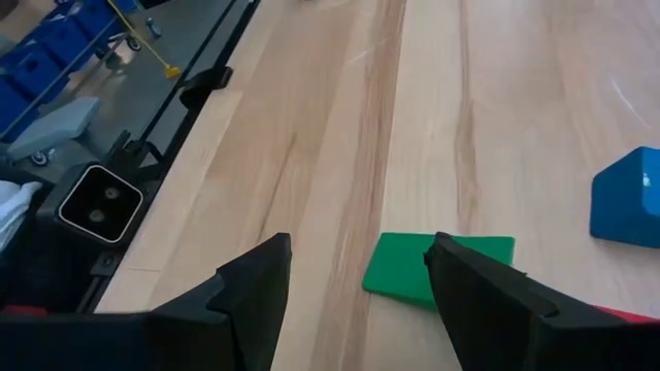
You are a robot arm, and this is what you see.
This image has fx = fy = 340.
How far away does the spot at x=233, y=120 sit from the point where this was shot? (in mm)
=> About 280 millimetres from the camera.
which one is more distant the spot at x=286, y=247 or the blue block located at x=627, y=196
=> The blue block located at x=627, y=196 is the more distant one.
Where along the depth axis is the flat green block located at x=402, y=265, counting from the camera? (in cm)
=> 14.9 centimetres.
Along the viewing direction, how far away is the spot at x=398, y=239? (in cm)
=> About 15.8 centimetres from the camera.
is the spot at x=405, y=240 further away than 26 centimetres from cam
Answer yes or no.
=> No
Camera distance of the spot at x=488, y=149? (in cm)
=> It's roughly 17.5 centimetres from the lens.
